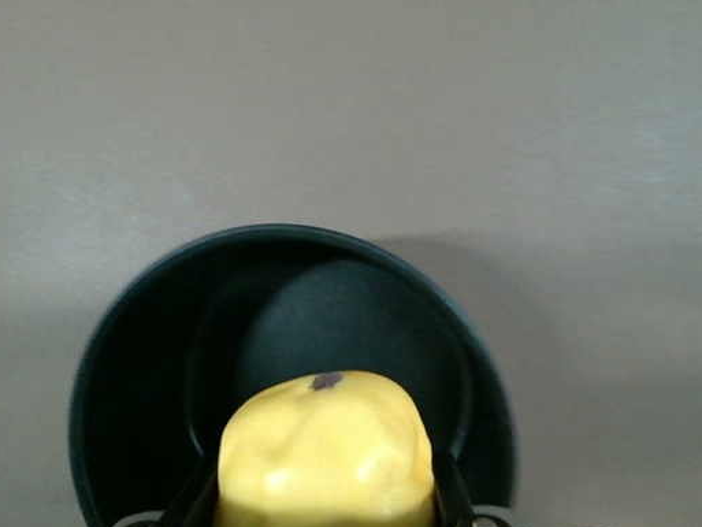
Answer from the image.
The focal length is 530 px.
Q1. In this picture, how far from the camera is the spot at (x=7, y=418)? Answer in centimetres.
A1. The camera is 31.0 centimetres from the spot at (x=7, y=418).

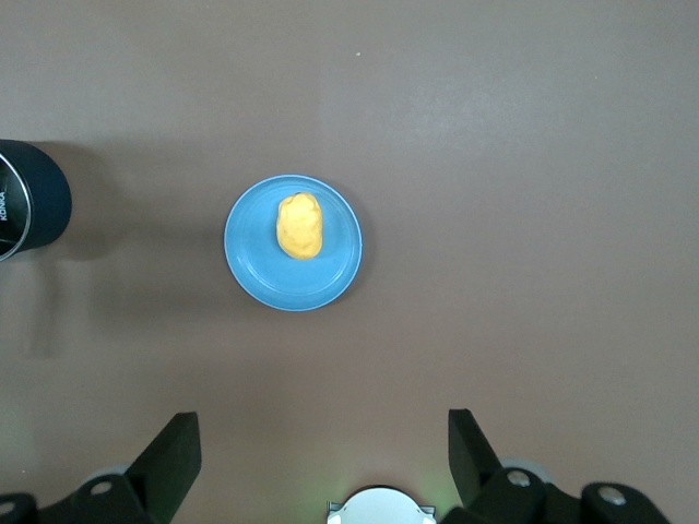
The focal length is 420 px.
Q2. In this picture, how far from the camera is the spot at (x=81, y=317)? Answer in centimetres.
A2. The camera is 67.4 centimetres from the spot at (x=81, y=317).

